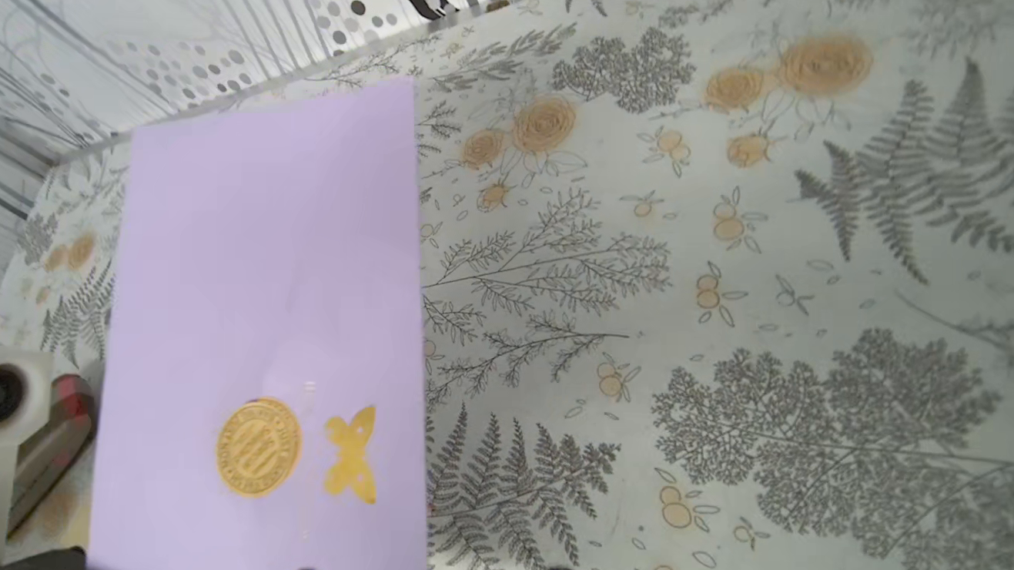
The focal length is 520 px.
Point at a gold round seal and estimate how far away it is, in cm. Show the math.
Pixel: (257, 446)
Edges: (224, 481), (293, 412)
Size in pixels = √((293 − 224)² + (481 − 412)²) = 98 px
Real size ≈ 2.9 cm
Distance from the camera = focal length × real size ÷ size in pixels = 520 × 2.9 ÷ 98 = 15.4 cm
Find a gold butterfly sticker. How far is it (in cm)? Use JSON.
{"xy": [350, 451], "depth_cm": 14.5}
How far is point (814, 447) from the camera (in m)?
0.214
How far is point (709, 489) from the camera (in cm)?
22.3
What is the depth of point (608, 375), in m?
0.259
